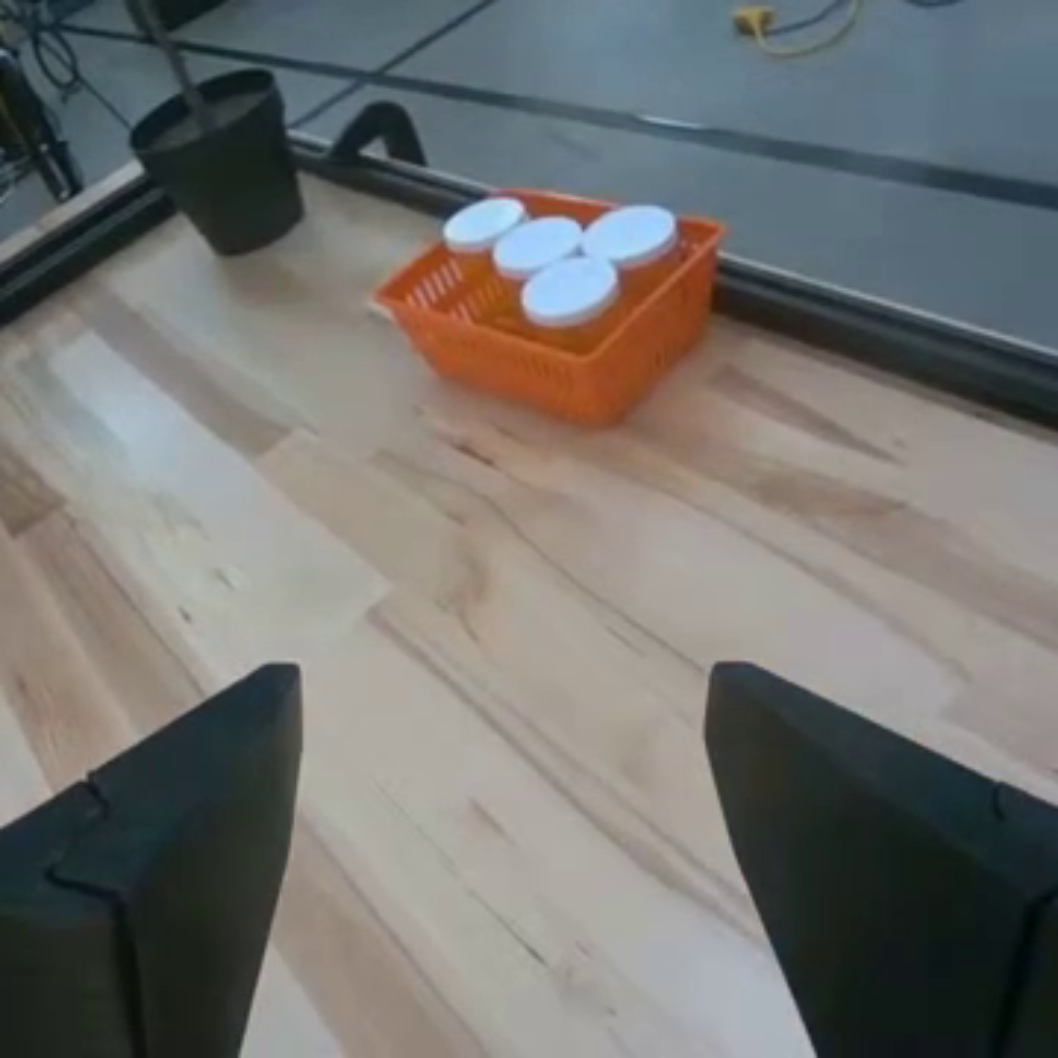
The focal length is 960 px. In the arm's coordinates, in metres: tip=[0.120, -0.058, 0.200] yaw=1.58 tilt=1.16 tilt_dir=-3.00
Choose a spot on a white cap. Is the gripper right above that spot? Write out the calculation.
White cap: at (545, 239)
Going straight down, the gripper lands: below the image
Gap right in the image: about 0.009 m
Gap up in the image: about 0.375 m
Image right, in the arm's axes = (cos(yaw), sin(yaw)) = (cos(1.58), sin(1.58)) = (-0.009, 1.000)
Image up, in the arm's axes = (-sin(yaw), cos(yaw)) = (-1.000, -0.009)
Move = gap right * image right + gap up * image up = 0.009 * (-0.009, 1.000) + 0.375 * (-1.000, -0.009) = (-0.375, 0.006) m
Goal = tip + move = (0.120, -0.058) + (-0.375, 0.006) = (-0.255, -0.052) m
Distance to move = sqrt((-0.375)^2 + 0.006^2) = 0.375 m
Lined up (within 0.02 m)? 0.375 >= 0.02, so no
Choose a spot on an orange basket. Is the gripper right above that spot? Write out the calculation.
Orange basket: at (583, 386)
Going straight down, the gripper lands: below the image
Gap right in the image: about 0.013 m
Gap up in the image: about 0.295 m
Image right, in the arm's axes = (cos(yaw), sin(yaw)) = (cos(1.58), sin(1.58)) = (-0.009, 1.000)
Image up, in the arm's axes = (-sin(yaw), cos(yaw)) = (-1.000, -0.009)
Move = gap right * image right + gap up * image up = 0.013 * (-0.009, 1.000) + 0.295 * (-1.000, -0.009) = (-0.295, 0.010) m
Goal = tip + move = (0.120, -0.058) + (-0.295, 0.010) = (-0.175, -0.048) m
Distance to move = sqrt((-0.295)^2 + 0.010^2) = 0.295 m
Lined up (within 0.02 m)? 0.295 >= 0.02, so no
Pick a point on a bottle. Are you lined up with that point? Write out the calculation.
Bottle: at (571, 295)
Going straight down, the gripper lands: below the image
Gap right in the image: about 0.016 m
Gap up in the image: about 0.319 m
Image right, in the arm's axes = (cos(yaw), sin(yaw)) = (cos(1.58), sin(1.58)) = (-0.009, 1.000)
Image up, in the arm's axes = (-sin(yaw), cos(yaw)) = (-1.000, -0.009)
Move = gap right * image right + gap up * image up = 0.016 * (-0.009, 1.000) + 0.319 * (-1.000, -0.009) = (-0.319, 0.013) m
Goal = tip + move = (0.120, -0.058) + (-0.319, 0.013) = (-0.199, -0.045) m
Distance to move = sqrt((-0.319)^2 + 0.013^2) = 0.319 m
Lined up (within 0.02 m)? 0.319 >= 0.02, so no
